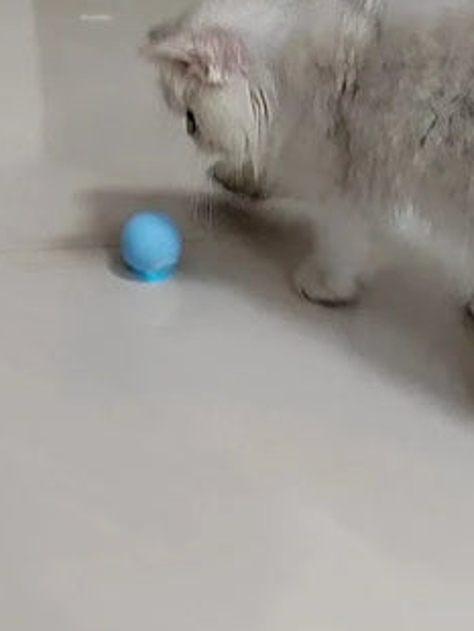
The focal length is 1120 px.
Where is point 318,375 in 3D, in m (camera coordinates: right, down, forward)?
(0.08, 0.06, 1.10)

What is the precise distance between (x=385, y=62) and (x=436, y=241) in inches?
8.0

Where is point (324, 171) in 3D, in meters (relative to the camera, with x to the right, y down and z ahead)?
(0.08, -0.13, 1.09)

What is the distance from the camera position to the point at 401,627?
861 millimetres

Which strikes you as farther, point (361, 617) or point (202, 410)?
point (202, 410)

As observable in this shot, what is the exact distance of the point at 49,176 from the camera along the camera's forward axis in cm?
137

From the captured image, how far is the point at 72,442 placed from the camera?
996 millimetres

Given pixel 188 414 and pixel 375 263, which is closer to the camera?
pixel 188 414

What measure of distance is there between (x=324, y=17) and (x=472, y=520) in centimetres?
47

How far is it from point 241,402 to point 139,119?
1.78ft

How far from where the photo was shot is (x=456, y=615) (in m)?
0.87

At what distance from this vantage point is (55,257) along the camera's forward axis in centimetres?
123

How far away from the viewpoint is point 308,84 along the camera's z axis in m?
1.04

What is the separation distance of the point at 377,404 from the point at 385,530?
162 mm

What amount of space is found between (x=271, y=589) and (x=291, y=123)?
0.44m

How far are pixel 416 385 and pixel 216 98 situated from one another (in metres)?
0.33

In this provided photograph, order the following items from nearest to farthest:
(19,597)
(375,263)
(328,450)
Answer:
(19,597)
(328,450)
(375,263)

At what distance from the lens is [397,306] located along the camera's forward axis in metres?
1.20

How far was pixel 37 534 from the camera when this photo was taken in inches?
35.9

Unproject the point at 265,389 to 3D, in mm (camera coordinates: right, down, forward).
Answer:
(27, 72, 1077)

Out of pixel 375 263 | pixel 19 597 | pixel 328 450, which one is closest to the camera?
pixel 19 597

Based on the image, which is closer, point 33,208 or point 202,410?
point 202,410

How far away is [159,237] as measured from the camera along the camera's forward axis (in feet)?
3.92
